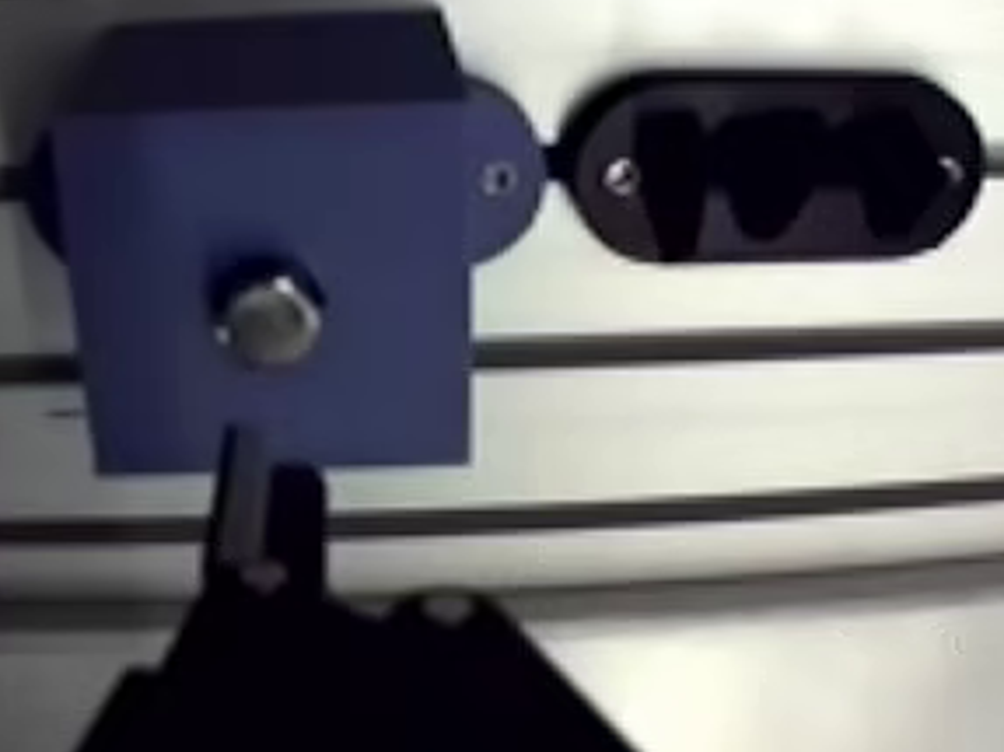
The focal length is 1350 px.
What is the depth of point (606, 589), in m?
0.366
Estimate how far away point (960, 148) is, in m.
0.291
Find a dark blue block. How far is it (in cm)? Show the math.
Position in the image: (257, 141)
Opposite edges: (65, 254), (467, 234)
Apparent span = sqrt((467 - 65)^2 + (254 - 234)^2) = 402 px
Real span ≈ 7.3 cm
Depth = focal length * real span / apparent span = 1350 * 7.3 / 402 = 24.5 cm
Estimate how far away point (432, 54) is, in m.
0.257
